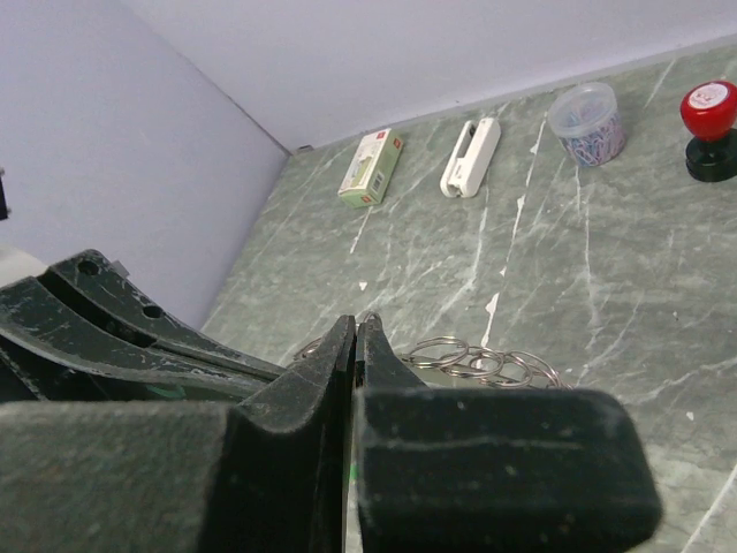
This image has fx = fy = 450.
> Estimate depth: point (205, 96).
30.4 inches.
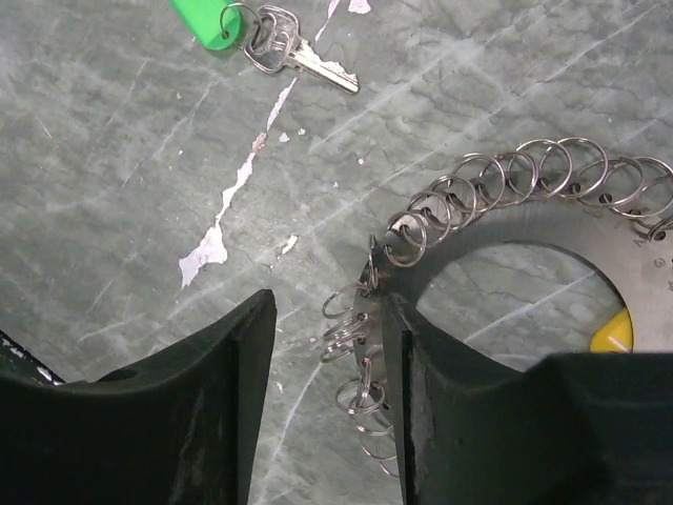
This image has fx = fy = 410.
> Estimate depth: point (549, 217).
6.3 inches.
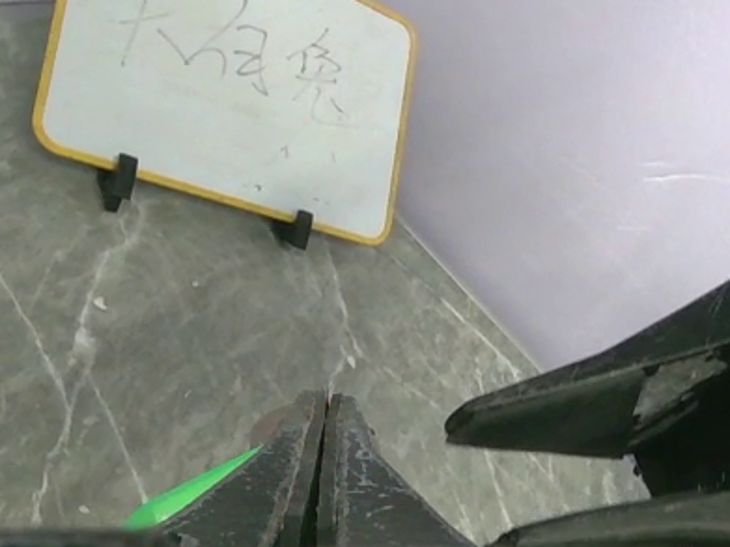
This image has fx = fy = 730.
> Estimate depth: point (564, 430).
7.5 inches.
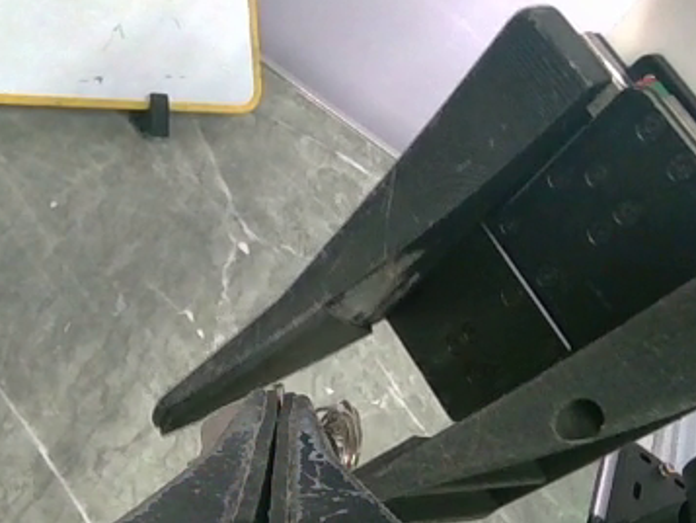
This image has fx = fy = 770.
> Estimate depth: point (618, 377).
5.8 inches.
